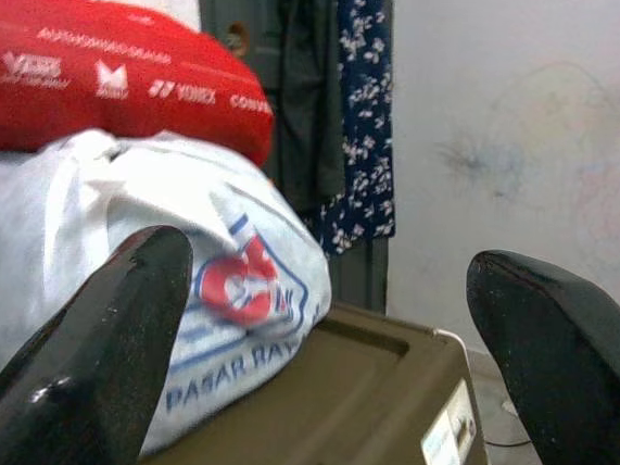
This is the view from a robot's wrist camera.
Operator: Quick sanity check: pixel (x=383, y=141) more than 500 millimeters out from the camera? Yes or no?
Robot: Yes
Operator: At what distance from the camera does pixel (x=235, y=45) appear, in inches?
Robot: 32.7 inches
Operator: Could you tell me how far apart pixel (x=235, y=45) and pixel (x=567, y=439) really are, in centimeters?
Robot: 87.4 centimeters
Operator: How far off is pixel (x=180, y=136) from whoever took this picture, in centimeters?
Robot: 46.7 centimeters
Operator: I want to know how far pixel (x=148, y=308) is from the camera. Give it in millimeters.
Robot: 75 millimeters
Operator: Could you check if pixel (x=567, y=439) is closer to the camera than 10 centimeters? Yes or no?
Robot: Yes
